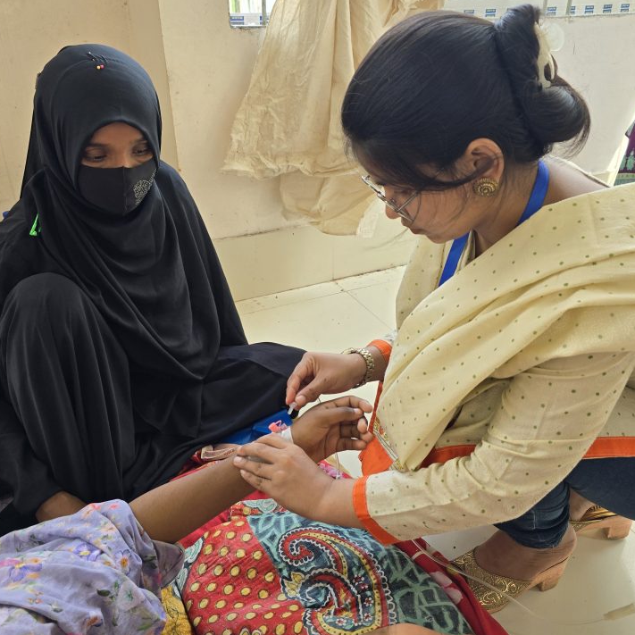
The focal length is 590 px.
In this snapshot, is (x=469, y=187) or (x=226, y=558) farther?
(x=226, y=558)

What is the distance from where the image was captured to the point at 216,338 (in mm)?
1553

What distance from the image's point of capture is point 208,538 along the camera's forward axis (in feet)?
3.76

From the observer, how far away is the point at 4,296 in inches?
47.2

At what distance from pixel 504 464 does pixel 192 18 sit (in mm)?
1717

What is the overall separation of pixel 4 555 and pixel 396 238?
204 centimetres

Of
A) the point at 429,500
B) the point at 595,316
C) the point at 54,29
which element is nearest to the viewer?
the point at 595,316

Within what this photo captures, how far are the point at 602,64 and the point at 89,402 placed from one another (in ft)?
9.00

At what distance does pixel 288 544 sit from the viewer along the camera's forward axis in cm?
113

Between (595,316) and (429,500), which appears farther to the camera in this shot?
(429,500)

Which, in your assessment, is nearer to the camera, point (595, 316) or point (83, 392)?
point (595, 316)

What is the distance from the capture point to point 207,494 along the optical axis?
3.44 feet

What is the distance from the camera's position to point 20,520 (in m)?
1.19

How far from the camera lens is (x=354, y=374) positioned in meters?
1.26

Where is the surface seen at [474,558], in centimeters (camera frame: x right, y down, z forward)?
(33, 51, 125)

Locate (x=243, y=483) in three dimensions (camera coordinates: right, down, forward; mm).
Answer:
(-134, 299, 1072)

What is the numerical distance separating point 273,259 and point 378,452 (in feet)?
4.82

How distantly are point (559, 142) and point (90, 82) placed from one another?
87 cm

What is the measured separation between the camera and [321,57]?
1917 mm

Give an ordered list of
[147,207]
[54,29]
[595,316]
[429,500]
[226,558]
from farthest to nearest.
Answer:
[54,29], [147,207], [226,558], [429,500], [595,316]

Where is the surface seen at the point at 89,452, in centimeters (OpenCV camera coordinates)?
(-47, 28, 122)

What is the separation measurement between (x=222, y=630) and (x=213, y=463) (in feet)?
0.93

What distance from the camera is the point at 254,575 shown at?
1.08 meters
